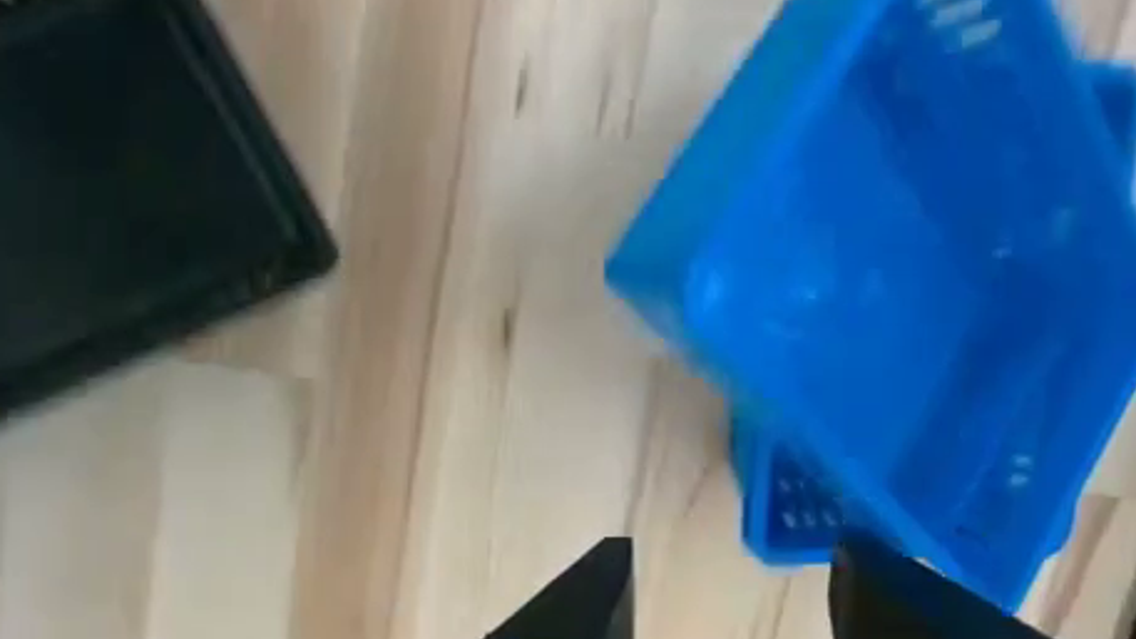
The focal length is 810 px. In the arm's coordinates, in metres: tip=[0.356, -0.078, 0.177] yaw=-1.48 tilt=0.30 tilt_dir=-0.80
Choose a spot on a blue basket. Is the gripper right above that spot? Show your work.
Blue basket: pixel (950, 379)
Going straight down, the gripper lands at: (557, 398)
Gap right in the picture ≈ 0.126 m
Gap up in the picture ≈ 0.009 m
Picture right, in the arm's axes = (cos(yaw), sin(yaw)) = (cos(-1.48), sin(-1.48)) = (0.091, -0.996)
Picture up, in the arm's axes = (-sin(yaw), cos(yaw)) = (0.996, 0.091)
Move = gap right × picture right + gap up × picture up = 0.126 × (0.091, -0.996) + 0.009 × (0.996, 0.091) = (0.020, -0.125) m
Goal = tip + move = (0.356, -0.078) + (0.020, -0.125) = (0.376, -0.203) m
Distance to move = √(0.020² + (-0.125)²) = 0.127 m
Lined up (within 0.02 m)? 0.127 ≥ 0.02, so no
